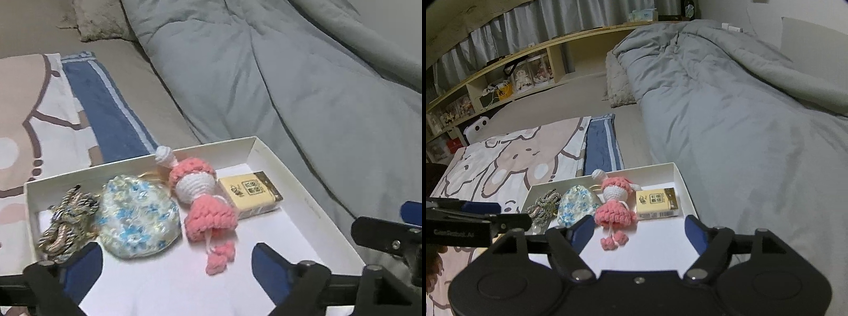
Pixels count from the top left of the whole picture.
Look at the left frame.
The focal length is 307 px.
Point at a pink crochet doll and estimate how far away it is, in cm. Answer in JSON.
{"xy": [203, 206], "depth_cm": 32.5}
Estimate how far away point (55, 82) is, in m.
0.480
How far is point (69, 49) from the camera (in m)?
0.641
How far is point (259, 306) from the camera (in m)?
0.300
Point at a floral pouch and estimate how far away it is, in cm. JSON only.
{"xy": [139, 222], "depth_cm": 31.6}
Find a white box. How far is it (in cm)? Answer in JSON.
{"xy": [294, 184], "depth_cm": 38.1}
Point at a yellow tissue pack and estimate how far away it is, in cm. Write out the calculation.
Pixel: (250, 195)
Edge pixels: (241, 174), (264, 213)
Span in the image = √((264 − 241)² + (213 − 174)²) = 45 px
True span ≈ 5.8 cm
Depth = focal length × true span / span in the image = 307 × 5.8 / 45 = 39.6 cm
